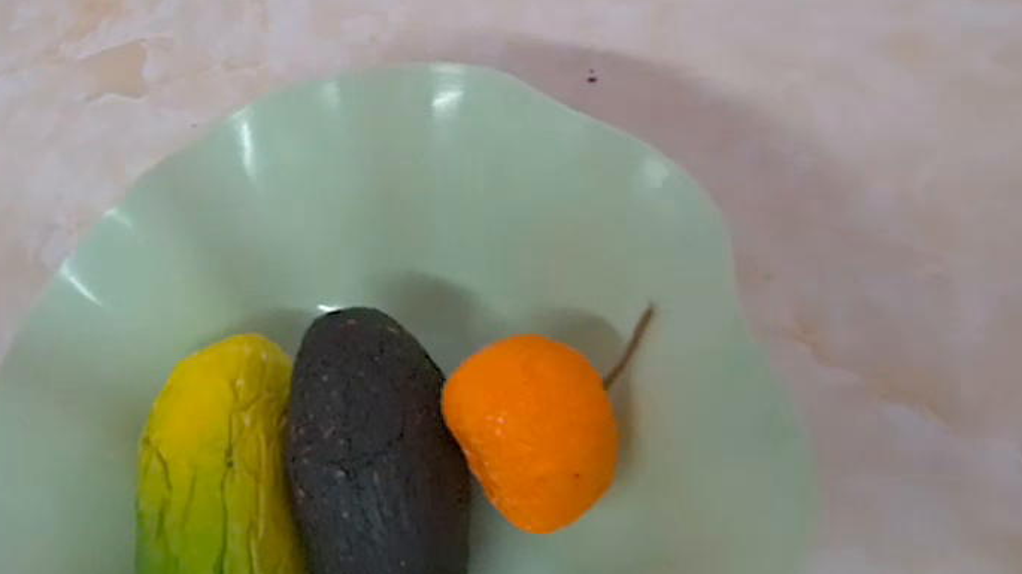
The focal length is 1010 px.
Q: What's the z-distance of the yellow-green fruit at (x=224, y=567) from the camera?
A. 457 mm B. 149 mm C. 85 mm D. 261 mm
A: D
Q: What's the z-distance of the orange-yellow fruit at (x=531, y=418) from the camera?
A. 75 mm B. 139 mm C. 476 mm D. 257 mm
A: D
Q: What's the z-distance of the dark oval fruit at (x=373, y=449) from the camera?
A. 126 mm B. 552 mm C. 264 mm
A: C
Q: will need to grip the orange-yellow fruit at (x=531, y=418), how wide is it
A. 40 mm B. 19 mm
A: A
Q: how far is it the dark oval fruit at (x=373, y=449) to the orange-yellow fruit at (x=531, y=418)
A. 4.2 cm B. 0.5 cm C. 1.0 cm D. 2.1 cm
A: A
